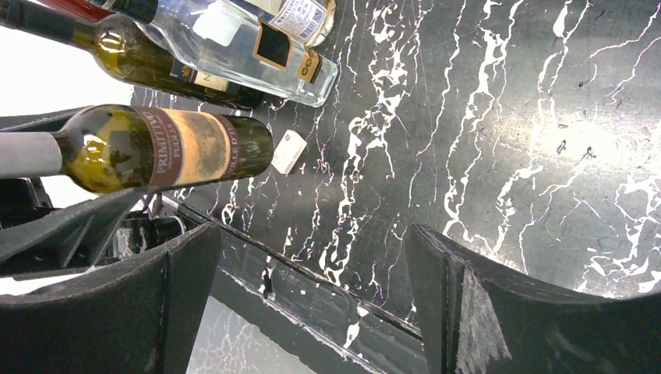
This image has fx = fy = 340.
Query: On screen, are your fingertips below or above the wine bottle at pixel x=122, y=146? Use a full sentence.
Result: In the photo, the fingertips are below the wine bottle at pixel x=122, y=146.
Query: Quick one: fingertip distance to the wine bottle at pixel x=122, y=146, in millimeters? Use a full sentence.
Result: The wine bottle at pixel x=122, y=146 lies roughly 173 mm from the fingertips.
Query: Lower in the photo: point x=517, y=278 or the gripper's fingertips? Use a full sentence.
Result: Point x=517, y=278 is lower in the photo.
